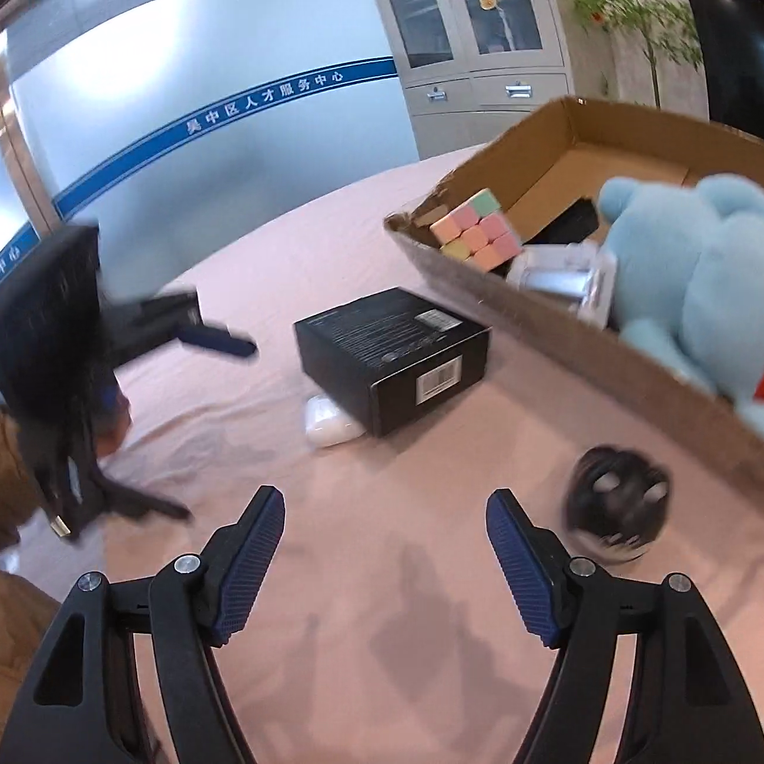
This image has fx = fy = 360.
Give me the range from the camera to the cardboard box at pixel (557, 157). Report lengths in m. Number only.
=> 0.37
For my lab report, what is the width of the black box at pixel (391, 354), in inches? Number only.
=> 5
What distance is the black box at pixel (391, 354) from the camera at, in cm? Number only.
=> 23
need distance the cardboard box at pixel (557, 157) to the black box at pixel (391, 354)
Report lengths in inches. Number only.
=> 16
